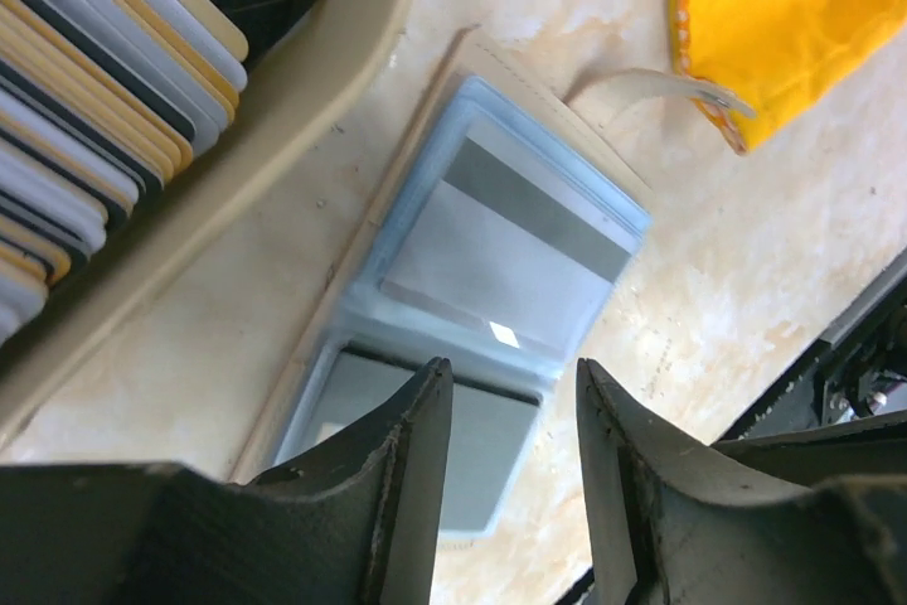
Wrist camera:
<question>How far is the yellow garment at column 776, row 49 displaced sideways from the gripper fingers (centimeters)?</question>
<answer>right by 9.5</answer>
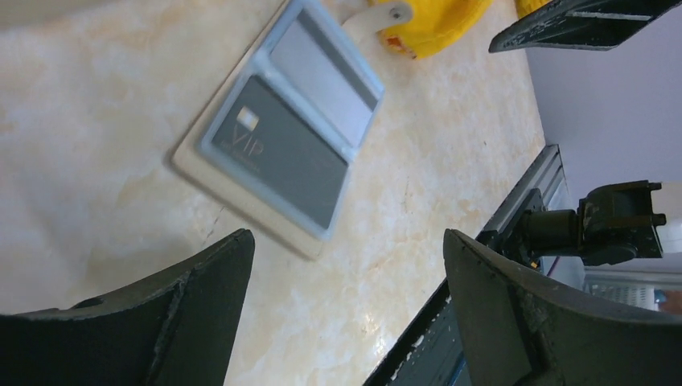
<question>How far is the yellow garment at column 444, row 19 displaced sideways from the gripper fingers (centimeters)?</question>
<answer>right by 10.1</answer>
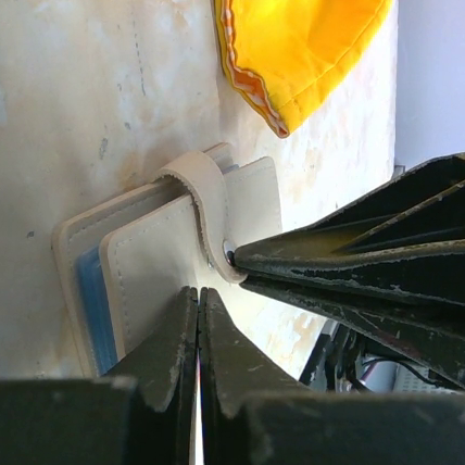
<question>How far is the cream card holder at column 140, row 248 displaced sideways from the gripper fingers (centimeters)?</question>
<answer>left by 1.6</answer>
